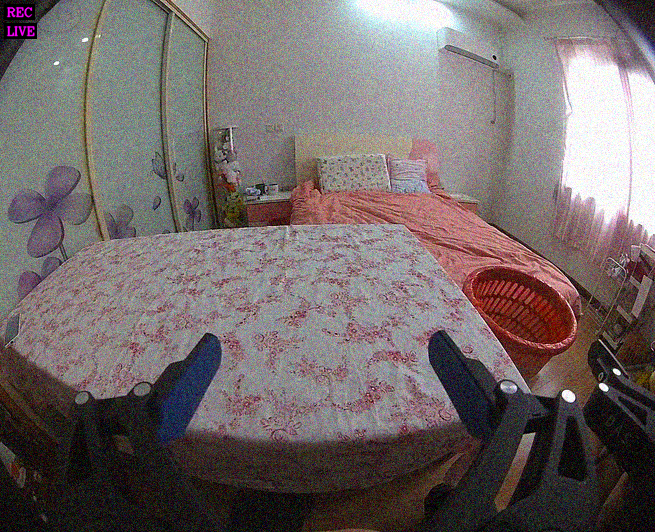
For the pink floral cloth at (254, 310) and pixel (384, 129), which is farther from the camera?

pixel (384, 129)

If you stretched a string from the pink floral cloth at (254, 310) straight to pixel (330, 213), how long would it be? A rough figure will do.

136 centimeters

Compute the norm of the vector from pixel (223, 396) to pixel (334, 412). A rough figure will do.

12 centimeters

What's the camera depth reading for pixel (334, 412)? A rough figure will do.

23 centimeters

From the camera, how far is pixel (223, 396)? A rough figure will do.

24 centimeters

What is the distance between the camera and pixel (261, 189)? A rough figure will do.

230 centimeters

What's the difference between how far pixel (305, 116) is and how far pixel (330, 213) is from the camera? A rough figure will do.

48 centimeters

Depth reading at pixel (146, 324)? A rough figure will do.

32 centimeters

